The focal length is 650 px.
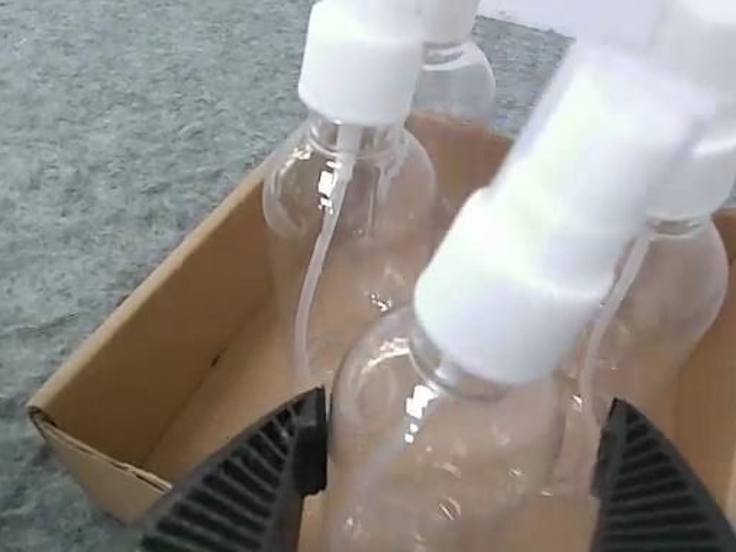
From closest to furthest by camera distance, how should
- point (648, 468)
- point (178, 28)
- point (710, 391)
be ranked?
point (648, 468)
point (710, 391)
point (178, 28)

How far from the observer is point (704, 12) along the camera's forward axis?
0.307 feet

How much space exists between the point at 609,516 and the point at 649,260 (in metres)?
0.057

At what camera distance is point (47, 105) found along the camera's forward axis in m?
0.309

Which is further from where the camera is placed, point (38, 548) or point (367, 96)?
point (38, 548)

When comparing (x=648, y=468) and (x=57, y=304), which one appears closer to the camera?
(x=648, y=468)

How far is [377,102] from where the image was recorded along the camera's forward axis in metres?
0.130

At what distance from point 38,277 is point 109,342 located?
9.4 centimetres

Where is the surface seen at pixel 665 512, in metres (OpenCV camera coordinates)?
(0.042, 0.034, 0.091)

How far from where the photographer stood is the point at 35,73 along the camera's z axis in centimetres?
32.6

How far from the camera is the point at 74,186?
0.902 feet

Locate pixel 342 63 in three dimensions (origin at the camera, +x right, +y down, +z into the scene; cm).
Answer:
(-0.5, -4.0, 12.5)

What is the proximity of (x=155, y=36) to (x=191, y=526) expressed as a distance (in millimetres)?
317

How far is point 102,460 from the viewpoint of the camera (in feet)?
0.502

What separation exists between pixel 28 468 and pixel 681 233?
0.188 m

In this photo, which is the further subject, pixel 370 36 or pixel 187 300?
pixel 187 300

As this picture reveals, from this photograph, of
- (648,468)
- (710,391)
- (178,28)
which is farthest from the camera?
(178,28)

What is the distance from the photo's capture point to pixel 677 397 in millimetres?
207

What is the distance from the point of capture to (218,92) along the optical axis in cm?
32.0

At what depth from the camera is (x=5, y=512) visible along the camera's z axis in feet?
0.624

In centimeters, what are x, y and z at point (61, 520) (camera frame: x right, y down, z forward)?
(-8.6, 6.9, 18.9)

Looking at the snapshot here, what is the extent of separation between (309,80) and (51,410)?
97 millimetres

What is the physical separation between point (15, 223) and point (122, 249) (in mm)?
45
